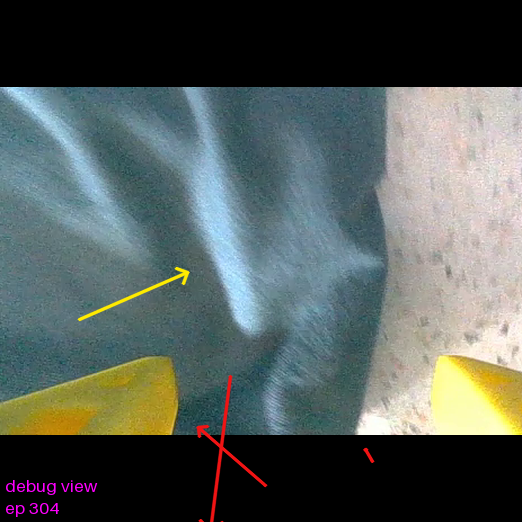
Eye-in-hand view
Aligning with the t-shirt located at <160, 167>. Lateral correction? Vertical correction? left: 4.0 cm; up: 3.0 cm
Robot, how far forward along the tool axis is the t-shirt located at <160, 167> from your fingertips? 4.8 cm
